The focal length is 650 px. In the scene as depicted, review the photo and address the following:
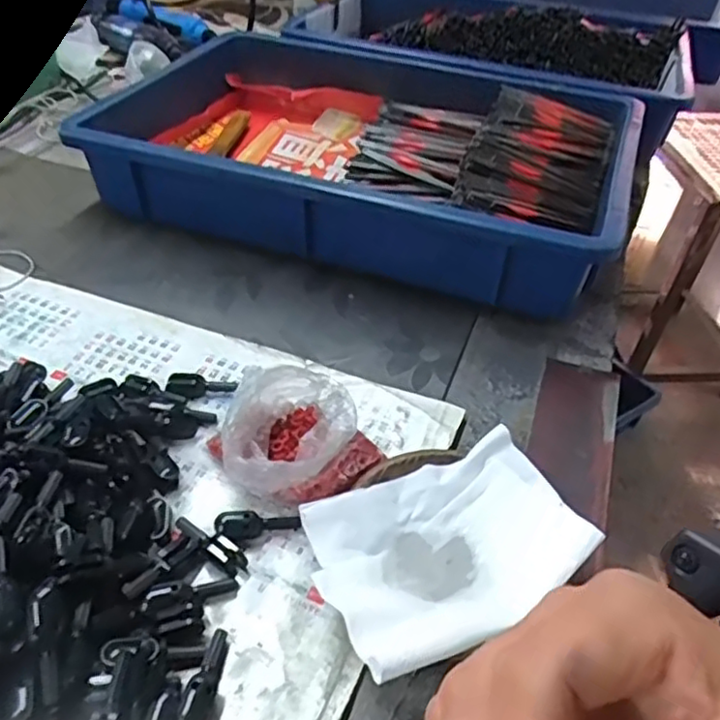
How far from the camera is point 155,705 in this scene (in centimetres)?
26.4

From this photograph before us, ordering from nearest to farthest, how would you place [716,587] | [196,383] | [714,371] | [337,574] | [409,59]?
[716,587] → [337,574] → [196,383] → [409,59] → [714,371]

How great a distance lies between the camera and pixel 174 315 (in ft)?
1.547

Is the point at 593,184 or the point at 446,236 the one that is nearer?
the point at 446,236

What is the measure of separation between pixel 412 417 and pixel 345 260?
0.522ft

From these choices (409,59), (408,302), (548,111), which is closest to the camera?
(408,302)

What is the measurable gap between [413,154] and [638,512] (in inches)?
31.87

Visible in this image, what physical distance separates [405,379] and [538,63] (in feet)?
1.920

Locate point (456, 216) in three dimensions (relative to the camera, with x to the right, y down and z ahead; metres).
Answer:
(0.064, -0.095, 0.433)

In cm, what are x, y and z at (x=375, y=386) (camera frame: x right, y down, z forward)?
(1.0, 1.7, 41.7)

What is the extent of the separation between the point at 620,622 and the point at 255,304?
36.6 cm

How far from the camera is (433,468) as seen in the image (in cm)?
34.8

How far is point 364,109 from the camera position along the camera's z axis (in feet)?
2.343

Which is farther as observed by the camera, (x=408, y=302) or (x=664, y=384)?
(x=664, y=384)

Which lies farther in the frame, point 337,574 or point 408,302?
point 408,302

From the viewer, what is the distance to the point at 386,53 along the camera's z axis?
688mm

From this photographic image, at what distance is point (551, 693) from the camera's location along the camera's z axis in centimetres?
15.3

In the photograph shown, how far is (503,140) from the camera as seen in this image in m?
0.509

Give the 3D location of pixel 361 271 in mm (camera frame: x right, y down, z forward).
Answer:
(1, -68, 502)

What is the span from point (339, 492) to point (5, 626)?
0.158 meters

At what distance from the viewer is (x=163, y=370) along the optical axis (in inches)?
16.86

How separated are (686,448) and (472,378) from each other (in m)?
0.982

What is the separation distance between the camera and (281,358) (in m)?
0.432
